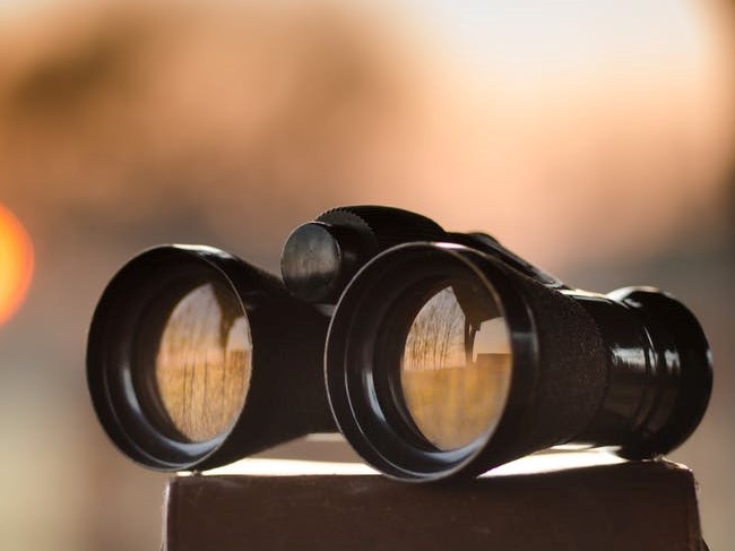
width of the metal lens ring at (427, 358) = 55 mm.
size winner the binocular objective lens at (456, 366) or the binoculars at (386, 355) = The binoculars.
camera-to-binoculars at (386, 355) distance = 452 mm.
